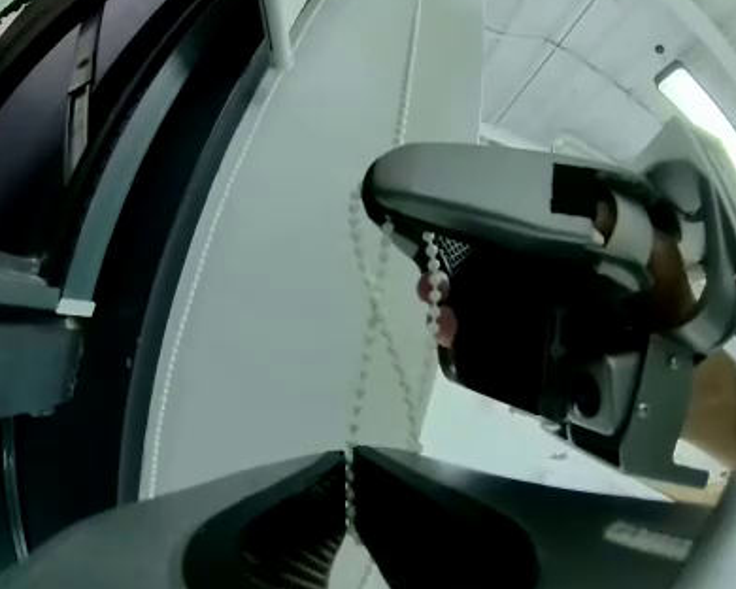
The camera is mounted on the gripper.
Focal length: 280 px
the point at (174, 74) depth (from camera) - 164 mm
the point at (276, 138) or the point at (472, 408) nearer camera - the point at (276, 138)
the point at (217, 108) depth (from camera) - 198 mm
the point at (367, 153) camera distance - 243 mm
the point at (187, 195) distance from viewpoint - 189 mm
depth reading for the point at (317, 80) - 248 mm
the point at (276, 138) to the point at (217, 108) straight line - 57 mm
